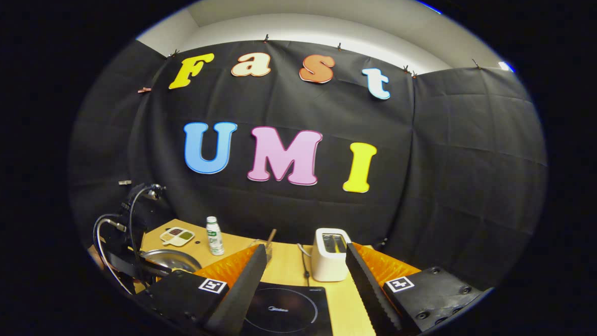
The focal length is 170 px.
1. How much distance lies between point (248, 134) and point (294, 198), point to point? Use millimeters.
480 millimeters
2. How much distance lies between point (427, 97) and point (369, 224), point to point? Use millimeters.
1170 millimeters
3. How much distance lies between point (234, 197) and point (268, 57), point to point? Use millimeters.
1029 millimeters
